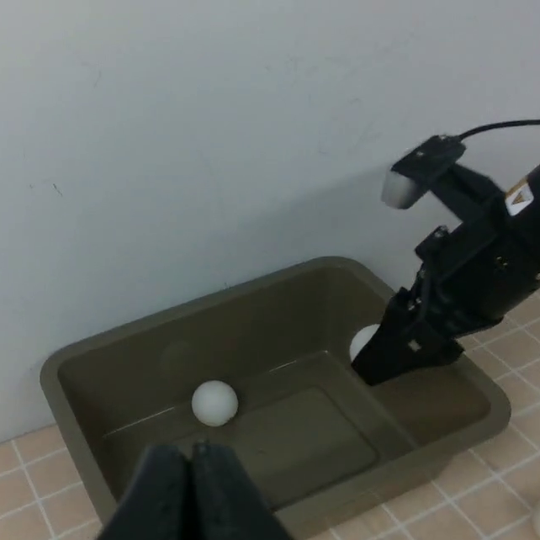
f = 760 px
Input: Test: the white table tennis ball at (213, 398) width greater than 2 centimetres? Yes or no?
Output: yes
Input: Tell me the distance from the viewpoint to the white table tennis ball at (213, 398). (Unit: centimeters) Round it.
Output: roughly 65 centimetres
